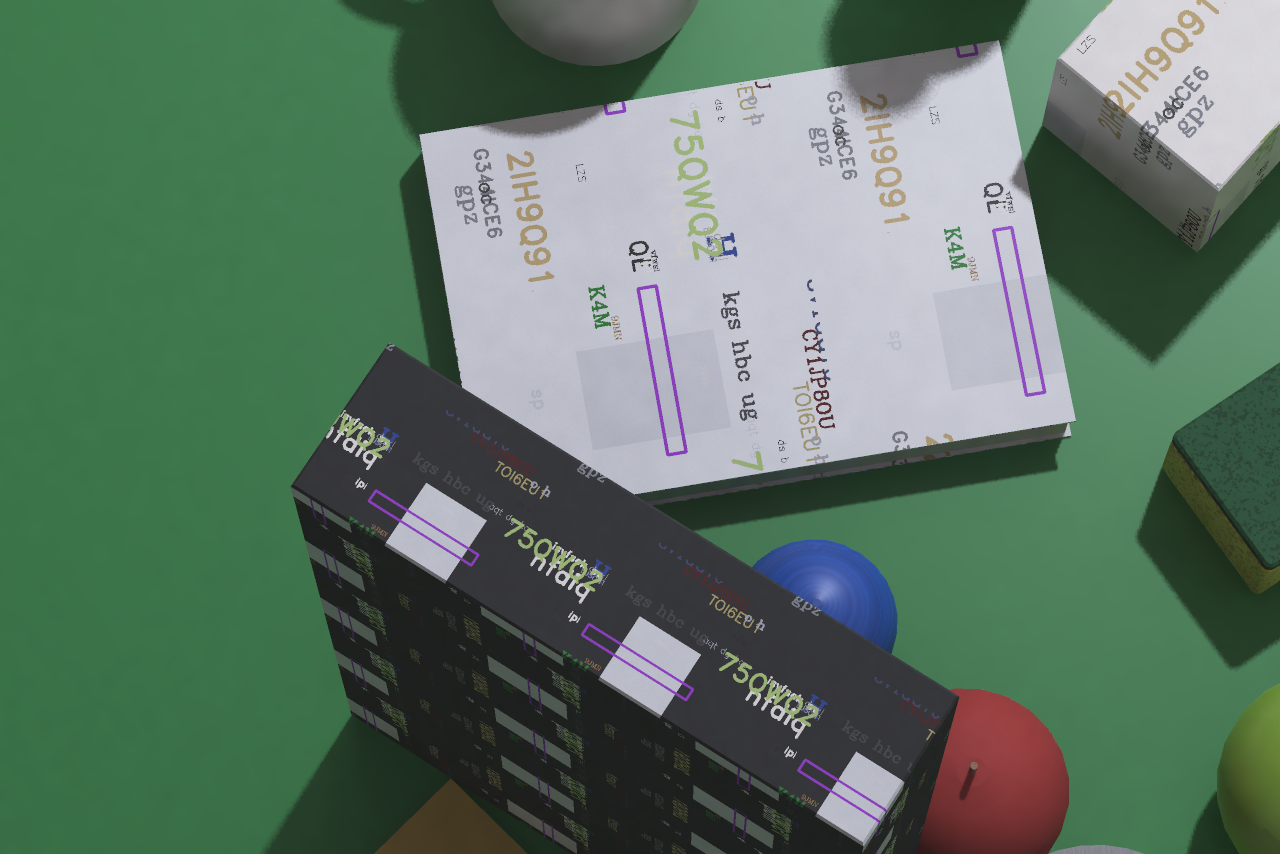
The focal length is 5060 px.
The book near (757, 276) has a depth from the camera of 1.76 meters.
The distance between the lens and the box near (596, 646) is 1.43 meters.
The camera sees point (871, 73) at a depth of 1.78 meters.
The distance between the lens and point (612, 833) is 1.64 meters.
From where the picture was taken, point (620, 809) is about 1.60 meters away.
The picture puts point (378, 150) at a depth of 1.80 meters.
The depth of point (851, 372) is 1.76 meters.
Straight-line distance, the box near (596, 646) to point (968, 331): 0.36 meters.
